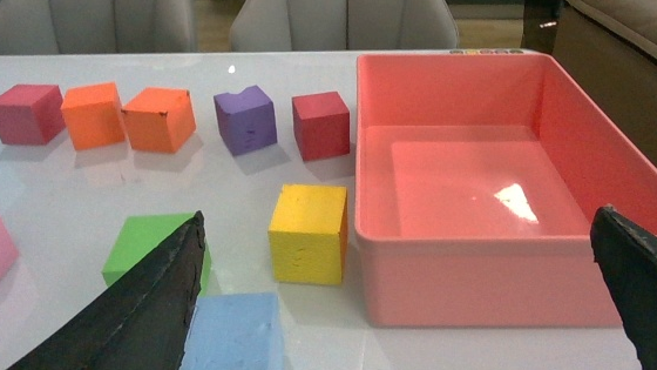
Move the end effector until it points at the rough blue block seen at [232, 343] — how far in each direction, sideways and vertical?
That's 7.6cm to the left and 19.8cm down.
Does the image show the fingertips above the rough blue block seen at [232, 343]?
Yes.
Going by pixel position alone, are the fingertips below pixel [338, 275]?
No.
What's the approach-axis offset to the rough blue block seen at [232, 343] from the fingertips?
10.5cm more.
